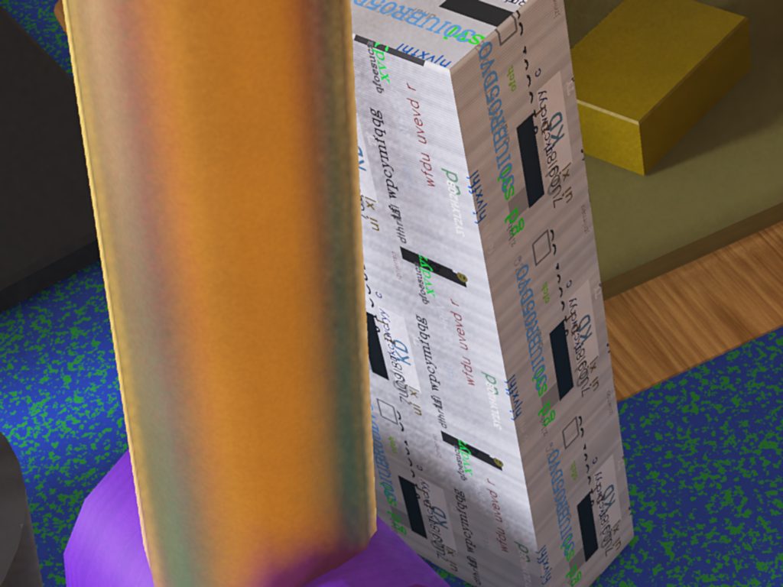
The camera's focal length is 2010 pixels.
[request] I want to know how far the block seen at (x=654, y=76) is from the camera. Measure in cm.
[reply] About 63.0 cm
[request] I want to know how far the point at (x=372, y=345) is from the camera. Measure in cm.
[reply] About 48.6 cm
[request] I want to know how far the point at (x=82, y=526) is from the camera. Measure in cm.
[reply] About 36.1 cm
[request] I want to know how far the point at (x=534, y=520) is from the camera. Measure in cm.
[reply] About 48.9 cm
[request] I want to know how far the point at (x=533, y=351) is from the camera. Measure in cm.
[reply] About 45.9 cm
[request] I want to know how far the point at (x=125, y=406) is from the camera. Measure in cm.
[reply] About 32.6 cm
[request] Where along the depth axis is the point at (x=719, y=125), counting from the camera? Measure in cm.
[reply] About 64.1 cm
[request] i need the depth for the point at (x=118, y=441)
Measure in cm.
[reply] About 59.6 cm
